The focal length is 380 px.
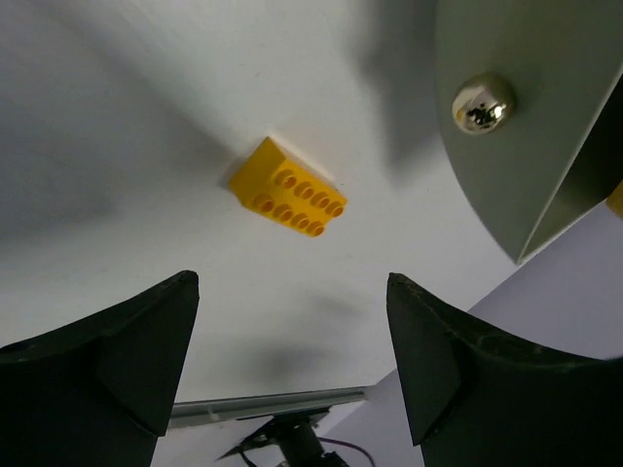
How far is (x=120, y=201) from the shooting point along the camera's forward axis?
16.7 centimetres

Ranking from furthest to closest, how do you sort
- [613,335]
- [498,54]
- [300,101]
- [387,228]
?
[613,335] > [387,228] > [300,101] > [498,54]

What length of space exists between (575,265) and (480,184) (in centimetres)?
71.0

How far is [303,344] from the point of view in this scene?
0.411 metres

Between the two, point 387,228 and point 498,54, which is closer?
point 498,54

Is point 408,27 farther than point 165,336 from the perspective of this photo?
Yes

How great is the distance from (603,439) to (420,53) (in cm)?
19.4

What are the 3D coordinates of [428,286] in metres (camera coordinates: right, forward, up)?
(0.162, 0.497, -0.064)

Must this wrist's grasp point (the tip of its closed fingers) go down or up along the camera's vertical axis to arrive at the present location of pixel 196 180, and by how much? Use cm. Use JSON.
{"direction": "up", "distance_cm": 4.4}

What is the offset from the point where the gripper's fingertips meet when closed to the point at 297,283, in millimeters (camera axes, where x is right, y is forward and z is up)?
(0, 156, -20)

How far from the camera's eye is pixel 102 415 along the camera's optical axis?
81 mm

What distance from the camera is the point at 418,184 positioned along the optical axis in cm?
29.3

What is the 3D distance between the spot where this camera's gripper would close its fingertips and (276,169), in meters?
0.055

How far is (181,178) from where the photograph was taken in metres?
0.175

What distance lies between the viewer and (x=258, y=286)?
0.277 meters

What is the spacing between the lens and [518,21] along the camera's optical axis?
0.119 m

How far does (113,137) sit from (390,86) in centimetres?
13.9

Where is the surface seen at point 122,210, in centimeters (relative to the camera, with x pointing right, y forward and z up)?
(-8.1, 17.0, 1.2)

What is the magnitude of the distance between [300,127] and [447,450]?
151 mm

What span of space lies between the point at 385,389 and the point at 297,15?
2.763ft

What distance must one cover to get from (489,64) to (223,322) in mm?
235

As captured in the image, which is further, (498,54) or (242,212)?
(242,212)

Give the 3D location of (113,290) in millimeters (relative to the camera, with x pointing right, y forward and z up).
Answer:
(-102, 203, -28)

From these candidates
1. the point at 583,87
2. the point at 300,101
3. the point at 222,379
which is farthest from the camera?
the point at 222,379

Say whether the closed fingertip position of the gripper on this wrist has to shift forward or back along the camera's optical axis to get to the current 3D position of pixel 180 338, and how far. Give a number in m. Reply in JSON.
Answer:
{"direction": "back", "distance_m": 0.018}

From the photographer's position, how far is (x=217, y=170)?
18.3 centimetres

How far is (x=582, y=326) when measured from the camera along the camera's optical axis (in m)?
0.714
